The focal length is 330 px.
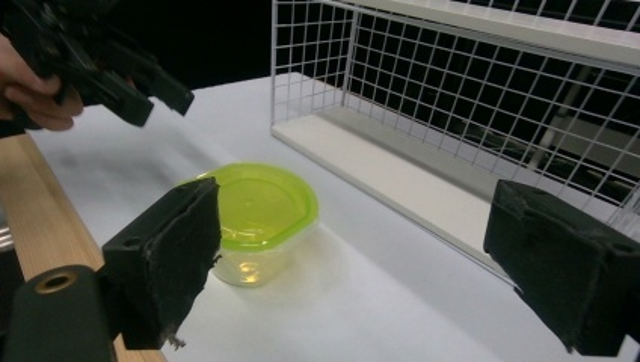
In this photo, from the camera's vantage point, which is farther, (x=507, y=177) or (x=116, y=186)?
(x=507, y=177)

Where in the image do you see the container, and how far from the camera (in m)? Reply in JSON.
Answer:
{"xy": [260, 219], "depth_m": 0.256}

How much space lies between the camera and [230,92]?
0.598 m

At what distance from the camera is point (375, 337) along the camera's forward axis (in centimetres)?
24.0

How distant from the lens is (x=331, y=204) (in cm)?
36.3

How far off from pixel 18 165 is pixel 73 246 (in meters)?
0.170

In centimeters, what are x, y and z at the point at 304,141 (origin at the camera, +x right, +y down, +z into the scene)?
(-2.1, -5.4, 45.2)

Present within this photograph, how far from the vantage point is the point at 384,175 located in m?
0.401

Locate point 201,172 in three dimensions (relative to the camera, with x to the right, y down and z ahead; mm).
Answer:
(-139, -9, 386)

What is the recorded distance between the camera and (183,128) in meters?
0.471

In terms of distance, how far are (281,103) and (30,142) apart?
0.352 metres

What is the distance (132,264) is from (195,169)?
1.147ft

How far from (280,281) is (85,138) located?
341 mm

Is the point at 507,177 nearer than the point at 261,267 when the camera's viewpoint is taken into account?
No

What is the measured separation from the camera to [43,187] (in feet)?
1.106

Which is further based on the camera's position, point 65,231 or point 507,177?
point 507,177

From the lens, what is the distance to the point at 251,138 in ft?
1.538

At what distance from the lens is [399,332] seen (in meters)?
0.244
